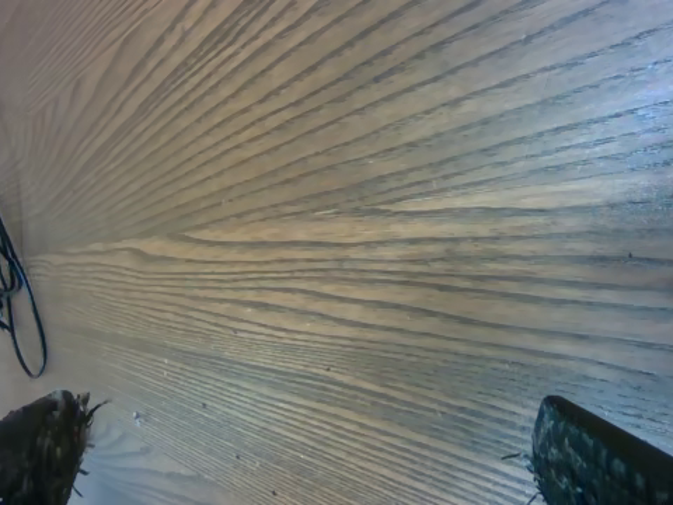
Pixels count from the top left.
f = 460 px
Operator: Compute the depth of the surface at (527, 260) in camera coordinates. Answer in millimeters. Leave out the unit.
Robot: 136
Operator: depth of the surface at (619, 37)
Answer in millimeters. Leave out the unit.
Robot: 112
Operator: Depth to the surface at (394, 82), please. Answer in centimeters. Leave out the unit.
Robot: 15.4
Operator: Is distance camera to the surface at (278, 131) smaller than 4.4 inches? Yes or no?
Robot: No.
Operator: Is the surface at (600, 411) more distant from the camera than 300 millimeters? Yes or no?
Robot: No.
